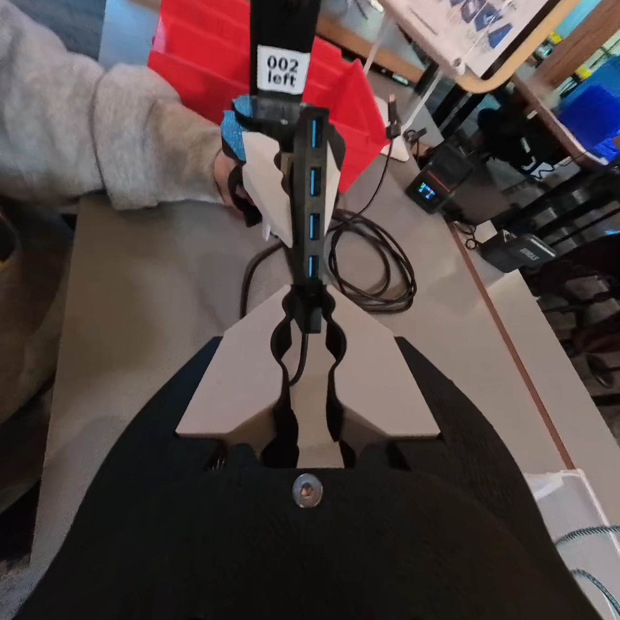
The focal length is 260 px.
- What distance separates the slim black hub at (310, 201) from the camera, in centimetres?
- About 12.5 centimetres
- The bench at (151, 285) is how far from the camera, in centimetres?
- About 25.2 centimetres
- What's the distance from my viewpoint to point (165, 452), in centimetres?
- About 6.0 centimetres
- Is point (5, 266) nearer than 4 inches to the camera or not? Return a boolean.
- False
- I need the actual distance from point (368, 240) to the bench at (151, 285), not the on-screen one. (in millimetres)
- About 306 millimetres
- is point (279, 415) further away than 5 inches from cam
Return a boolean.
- False
